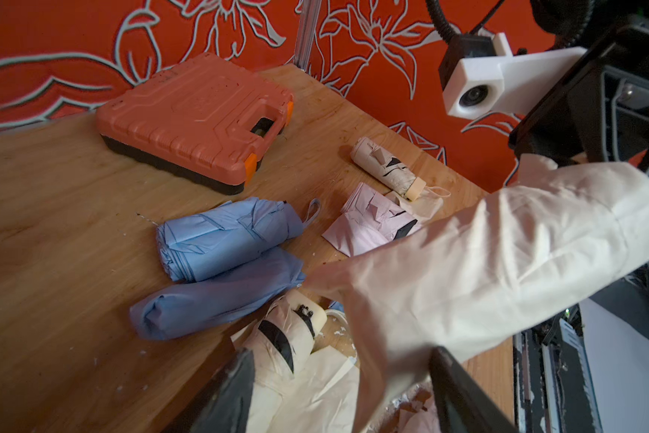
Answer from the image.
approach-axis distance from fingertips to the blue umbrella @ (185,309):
9.4cm
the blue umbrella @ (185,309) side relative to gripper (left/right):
left
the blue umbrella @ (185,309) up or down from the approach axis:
down
